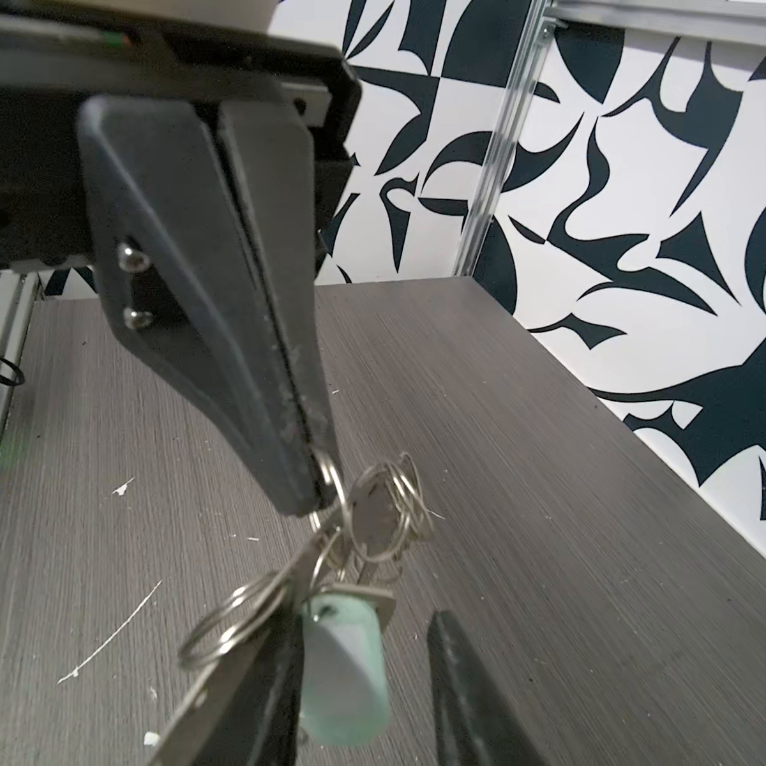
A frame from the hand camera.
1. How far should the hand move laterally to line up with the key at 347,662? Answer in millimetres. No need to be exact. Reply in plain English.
3 millimetres left.
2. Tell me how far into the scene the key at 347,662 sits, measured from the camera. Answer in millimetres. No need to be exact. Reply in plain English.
About 87 millimetres from the camera.
